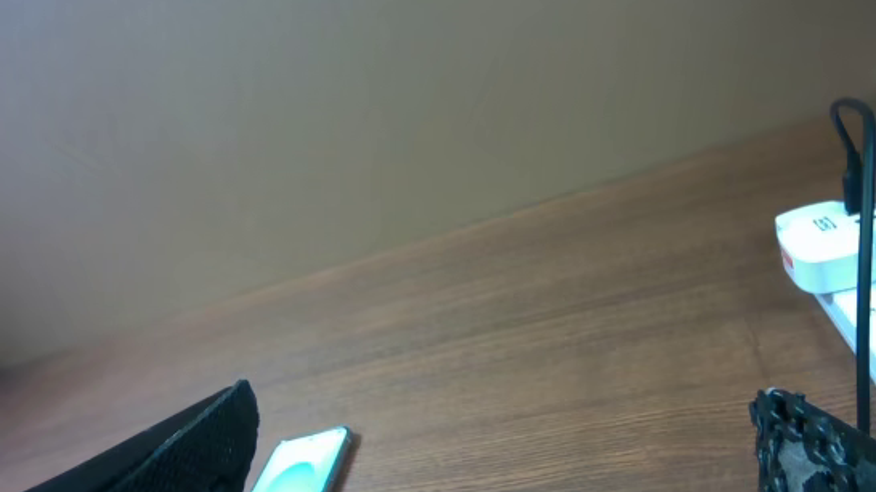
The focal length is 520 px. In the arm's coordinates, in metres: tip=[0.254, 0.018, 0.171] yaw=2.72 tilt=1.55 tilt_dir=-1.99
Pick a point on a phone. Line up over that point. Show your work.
Phone: at (308, 457)
Spot straight below the gripper: below the image
Offset right in the image ≈ -0.221 m
Offset up in the image ≈ 0.192 m
Image right, in the arm's axes = (cos(yaw), sin(yaw)) = (cos(2.72), sin(2.72)) = (-0.912, 0.409)
Image up, in the arm's axes = (-sin(yaw), cos(yaw)) = (-0.409, -0.912)
Move = offset right × image right + offset up × image up = -0.221 × (-0.912, 0.409) + 0.192 × (-0.409, -0.912) = (0.123, -0.265) m
Goal = tip + move = (0.254, 0.018) + (0.123, -0.265) = (0.377, -0.247) m
Length of the move = √(0.123² + (-0.265)²) = 0.292 m
Lined up already (within 0.02 m)? 0.292 ≥ 0.02, so no
